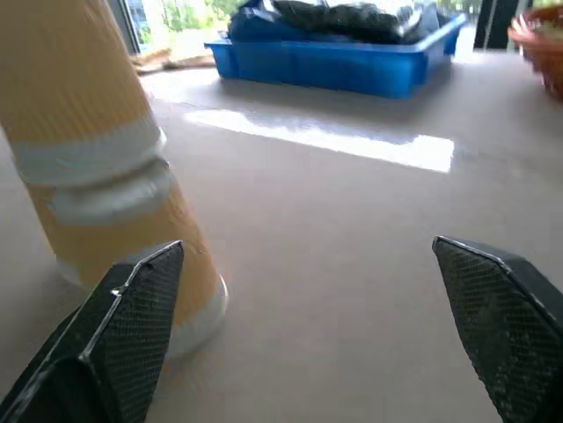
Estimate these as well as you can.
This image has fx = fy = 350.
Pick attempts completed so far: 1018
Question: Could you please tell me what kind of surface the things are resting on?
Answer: They are resting on a smooth, greyish tabletop that reflects some light.

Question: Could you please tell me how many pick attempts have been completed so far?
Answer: So far, 1018 pick attempts have been completed.

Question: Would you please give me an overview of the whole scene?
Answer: A gripper with two dark fingers is over a greyish, shiny tabletop, with a tan and white cylindrical object close by on the left. Farther back there is a blue tray holding dark items, and part of an orange-brown basket shows at the right edge. Daylight and greenery are visible in the background.

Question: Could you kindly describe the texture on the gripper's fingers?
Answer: A fine, dark ribbed texture

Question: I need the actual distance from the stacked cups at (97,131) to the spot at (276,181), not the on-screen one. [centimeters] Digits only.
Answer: 19.1

